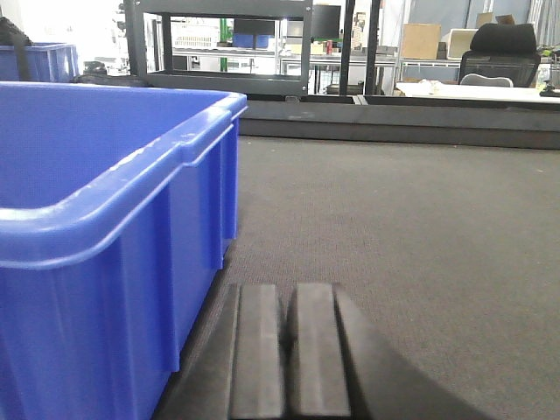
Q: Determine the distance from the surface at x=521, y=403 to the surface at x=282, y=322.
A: 28.3 centimeters.
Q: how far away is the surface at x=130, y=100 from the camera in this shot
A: 47.4 centimeters.
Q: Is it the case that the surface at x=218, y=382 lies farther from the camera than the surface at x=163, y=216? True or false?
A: False.
